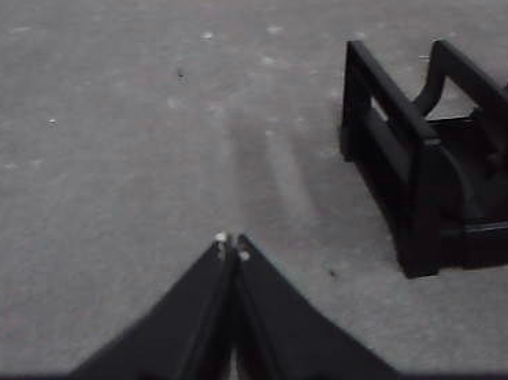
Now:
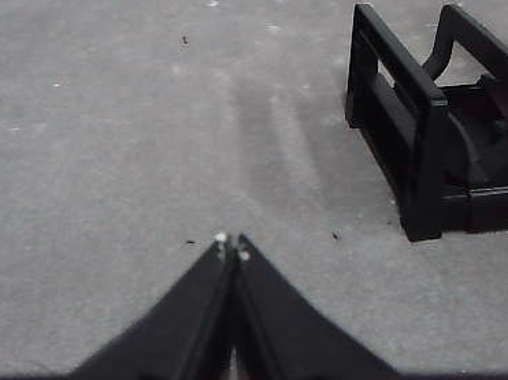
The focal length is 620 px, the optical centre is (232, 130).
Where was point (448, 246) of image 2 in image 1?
[445, 283]
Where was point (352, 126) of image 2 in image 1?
[347, 159]
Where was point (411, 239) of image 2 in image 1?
[408, 276]
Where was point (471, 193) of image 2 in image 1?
[467, 229]
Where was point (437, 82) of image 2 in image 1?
[430, 116]
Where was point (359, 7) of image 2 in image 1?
[350, 43]
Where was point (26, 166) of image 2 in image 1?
[23, 203]
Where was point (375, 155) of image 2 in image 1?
[371, 189]
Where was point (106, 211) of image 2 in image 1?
[102, 249]
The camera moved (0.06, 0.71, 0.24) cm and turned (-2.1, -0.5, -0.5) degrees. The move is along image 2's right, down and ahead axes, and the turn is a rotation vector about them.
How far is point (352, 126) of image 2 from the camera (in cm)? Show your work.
Same point in image 1: (347, 159)
Lens distortion: small
Corrected for the turn = (347, 159) rotated by (2.1, 0.5, 0.5) degrees = (352, 137)
Shift in y = 137 - 126 = 11 px
Pixels from centre = 137 - 130 = 7 px
Depth = (focal length × move down - pixels from centre × move ahead) / shift = (620 × 0.71 - 7 × 0.24) / 11 = (440.2 - 1.68) / 11 = 438.52 / 11 = 39.9 cm
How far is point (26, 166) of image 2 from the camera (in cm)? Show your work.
Same point in image 1: (23, 203)
Lens distortion: small
Corrected for the turn = (23, 203) rotated by (2.1, 0.5, 0.5) degrees = (29, 178)
Shift in y = 178 - 166 = 12 px
Pixels from centre = 178 - 130 = 48 px
Depth = (focal length × move down - pixels from centre × move ahead) / shift = (620 × 0.71 - 48 × 0.24) / 12 = (440.2 - 11.52) / 12 = 428.68 / 12 = 35.7 cm
